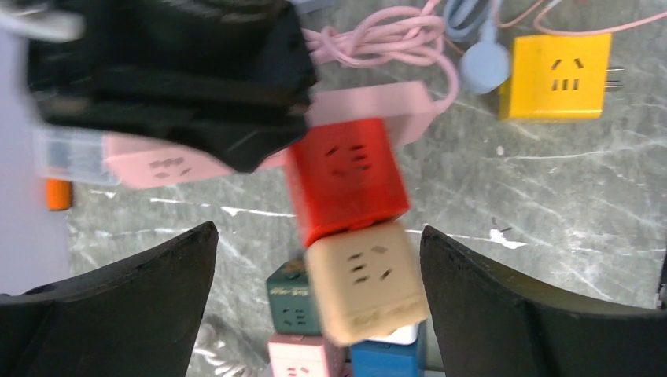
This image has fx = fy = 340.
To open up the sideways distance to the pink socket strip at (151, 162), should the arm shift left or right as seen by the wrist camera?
Right
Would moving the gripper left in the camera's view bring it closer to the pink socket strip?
Yes
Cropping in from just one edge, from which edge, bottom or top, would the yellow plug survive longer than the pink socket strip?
Bottom
